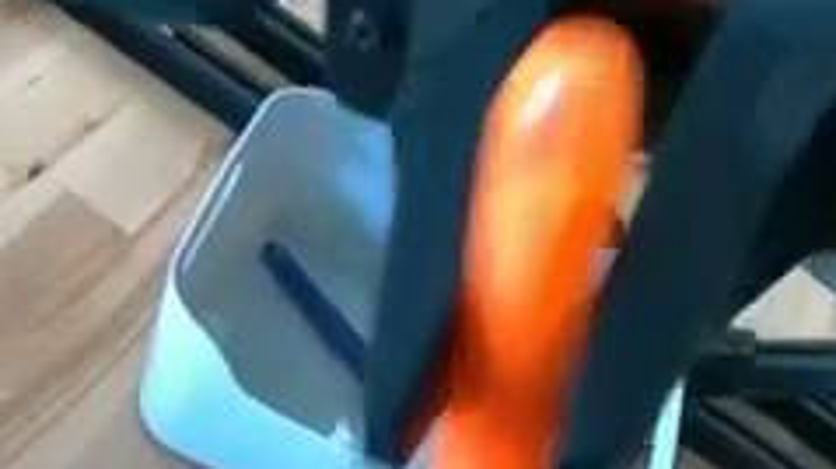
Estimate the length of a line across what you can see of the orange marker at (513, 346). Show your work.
Real size: about 1.2 cm
Opposite edges: (452, 333), (578, 361)
Size in pixels = sqrt((578 - 452)^2 + (361 - 333)^2) = 129 px
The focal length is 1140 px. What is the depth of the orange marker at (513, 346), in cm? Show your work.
Distance = focal length * real size / size in pixels = 1140 * 1.2 / 129 = 10.6 cm
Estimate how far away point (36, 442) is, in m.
0.407
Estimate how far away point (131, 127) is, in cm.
50.7
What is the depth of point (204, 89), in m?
0.530
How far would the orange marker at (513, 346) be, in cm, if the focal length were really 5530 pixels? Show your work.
Distance = focal length * real size / size in pixels = 5530 * 1.2 / 129 = 51.4 cm
